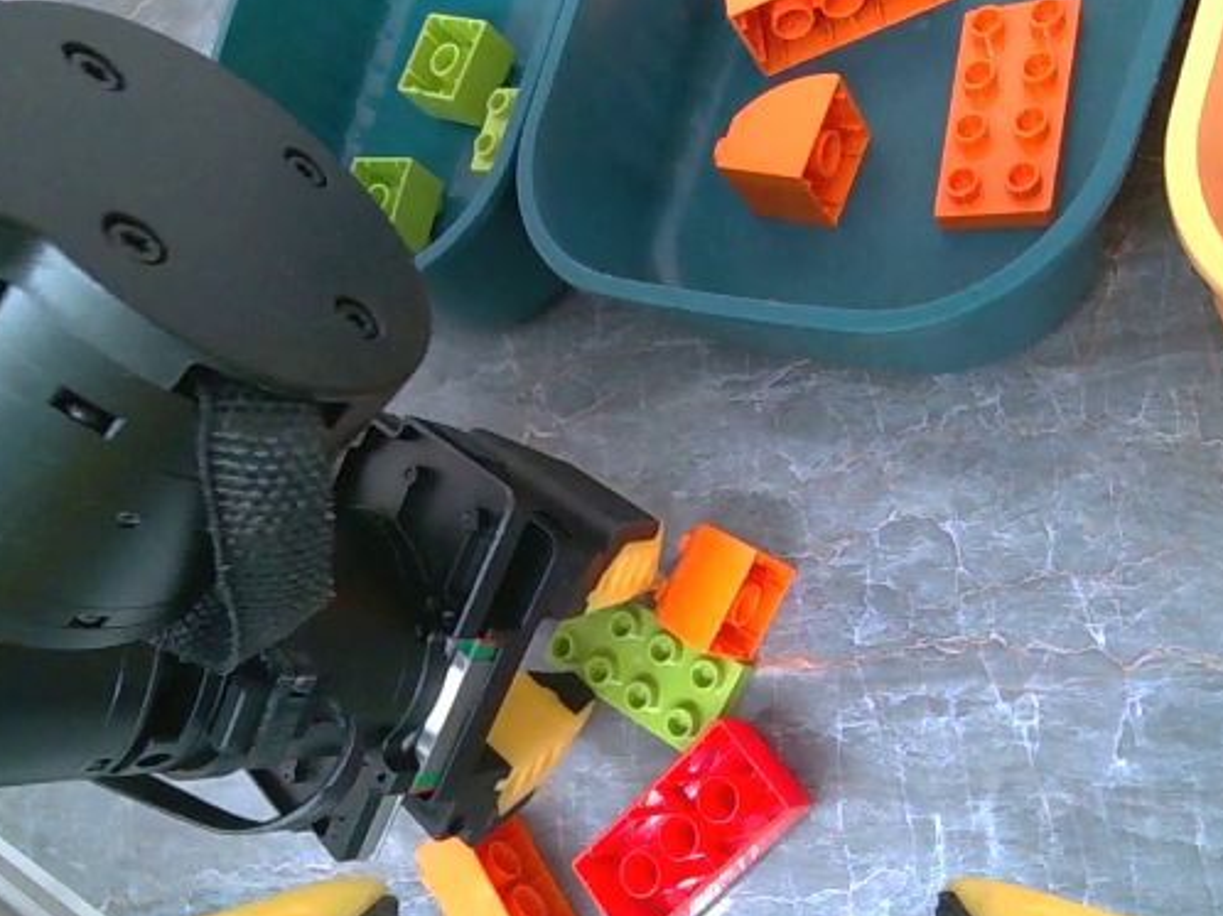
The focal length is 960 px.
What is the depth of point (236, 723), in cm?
17.6
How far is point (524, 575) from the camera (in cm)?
21.1
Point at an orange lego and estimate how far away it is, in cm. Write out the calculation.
Pixel: (1020, 47)
Edge pixels: (951, 102), (1067, 121)
Apparent span = √((1067 − 951)² + (121 − 102)²) = 118 px
Real span ≈ 3.3 cm
Distance from the camera = focal length × real span / apparent span = 960 × 3.3 / 118 = 26.8 cm
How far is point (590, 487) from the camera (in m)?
0.248
